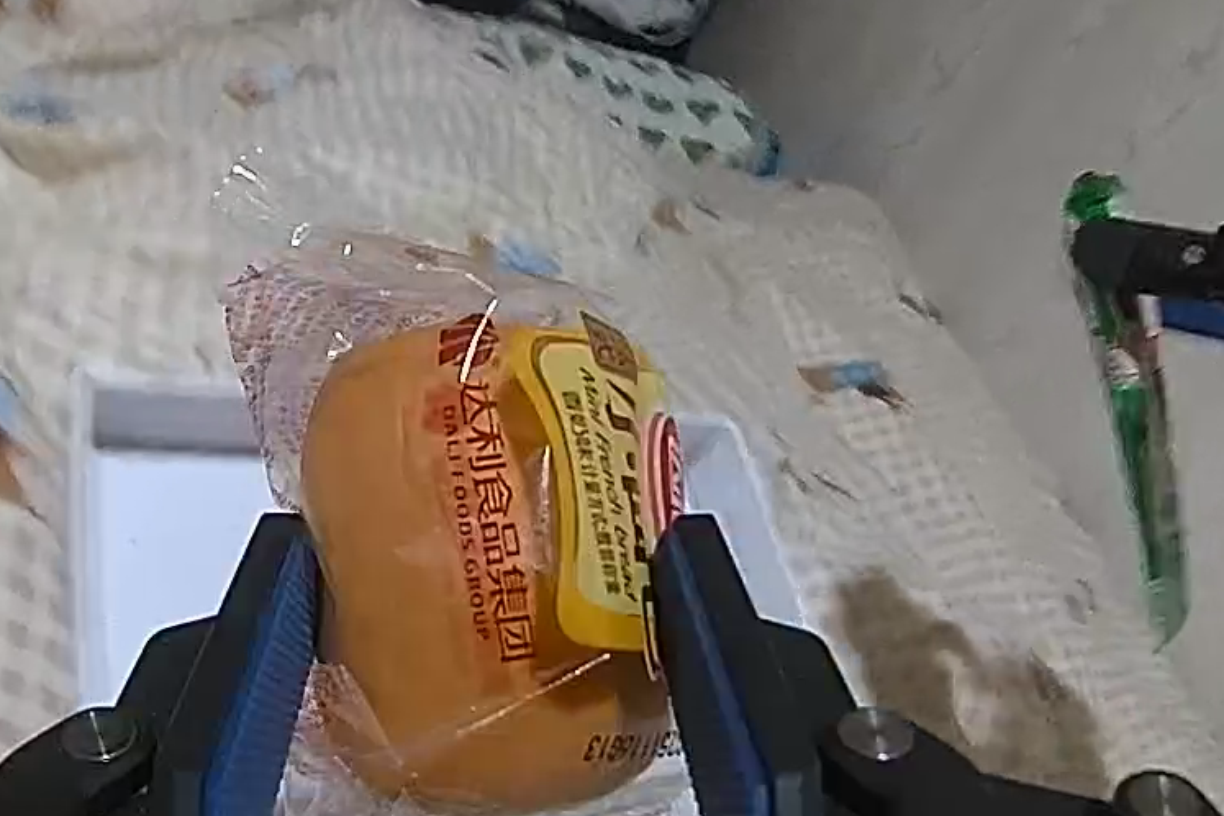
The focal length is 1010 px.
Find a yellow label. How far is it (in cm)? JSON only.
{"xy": [595, 397], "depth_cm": 12.4}
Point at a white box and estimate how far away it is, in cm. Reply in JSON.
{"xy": [167, 500], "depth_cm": 31.8}
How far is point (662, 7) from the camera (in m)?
1.330
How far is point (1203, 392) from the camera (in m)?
0.675
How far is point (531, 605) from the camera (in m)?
0.110
